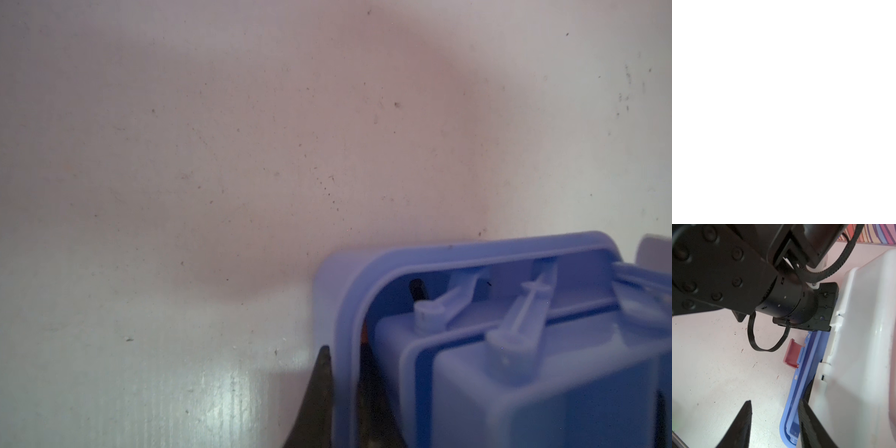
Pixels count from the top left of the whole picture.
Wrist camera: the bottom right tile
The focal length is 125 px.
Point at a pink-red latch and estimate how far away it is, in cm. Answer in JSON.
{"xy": [791, 353], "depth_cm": 23.6}
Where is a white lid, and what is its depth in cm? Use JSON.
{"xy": [862, 340], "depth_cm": 11.2}
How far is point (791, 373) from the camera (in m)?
0.296
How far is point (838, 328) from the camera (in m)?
0.152
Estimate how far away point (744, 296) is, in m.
0.080
